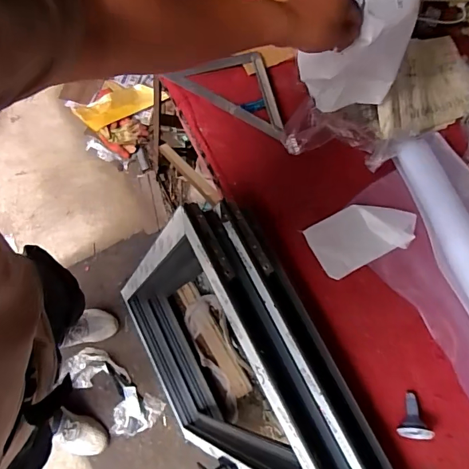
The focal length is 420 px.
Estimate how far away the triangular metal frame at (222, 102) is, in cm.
84.5
